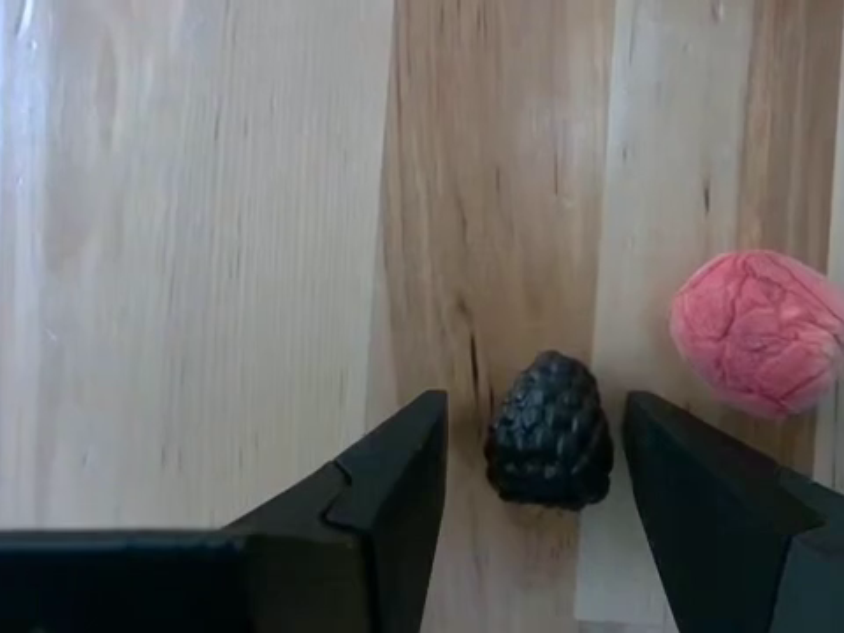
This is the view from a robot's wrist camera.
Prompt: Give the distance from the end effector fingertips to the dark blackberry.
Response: ~1.4 cm

